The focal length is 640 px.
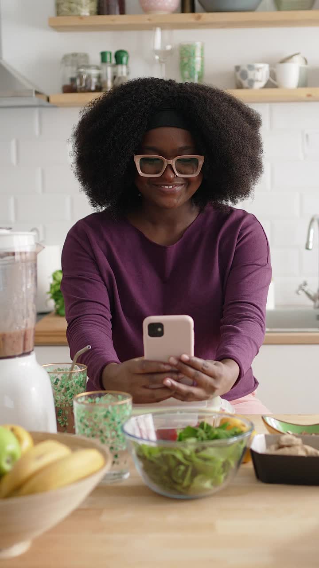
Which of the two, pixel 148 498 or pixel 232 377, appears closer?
pixel 148 498

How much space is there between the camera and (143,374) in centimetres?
126

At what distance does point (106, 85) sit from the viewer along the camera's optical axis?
2.73 m

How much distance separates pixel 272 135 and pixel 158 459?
2250mm

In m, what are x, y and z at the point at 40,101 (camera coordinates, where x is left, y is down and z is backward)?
(0.50, -0.77, -2.71)

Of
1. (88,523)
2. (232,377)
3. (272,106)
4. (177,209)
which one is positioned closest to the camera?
(88,523)

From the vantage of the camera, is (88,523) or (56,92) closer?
(88,523)

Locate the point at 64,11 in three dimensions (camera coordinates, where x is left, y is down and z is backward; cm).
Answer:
(40, -115, -271)

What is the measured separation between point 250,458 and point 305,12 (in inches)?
85.7

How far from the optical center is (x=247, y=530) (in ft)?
2.63

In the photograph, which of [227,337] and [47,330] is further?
[47,330]

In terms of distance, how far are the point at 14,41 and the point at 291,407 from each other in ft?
6.43

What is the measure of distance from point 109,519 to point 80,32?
2463mm

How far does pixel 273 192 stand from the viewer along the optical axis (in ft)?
9.50

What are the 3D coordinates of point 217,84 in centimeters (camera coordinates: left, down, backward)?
(-26, -88, -285)

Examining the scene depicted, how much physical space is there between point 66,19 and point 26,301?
1.99m

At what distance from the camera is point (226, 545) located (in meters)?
0.77

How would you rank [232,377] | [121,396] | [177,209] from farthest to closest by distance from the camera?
1. [177,209]
2. [232,377]
3. [121,396]

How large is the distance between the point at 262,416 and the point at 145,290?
0.65m

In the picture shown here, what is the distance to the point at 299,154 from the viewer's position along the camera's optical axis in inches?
113

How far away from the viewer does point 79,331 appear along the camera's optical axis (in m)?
1.48

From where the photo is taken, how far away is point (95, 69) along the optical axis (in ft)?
8.84

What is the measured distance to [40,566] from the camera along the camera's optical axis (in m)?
0.73
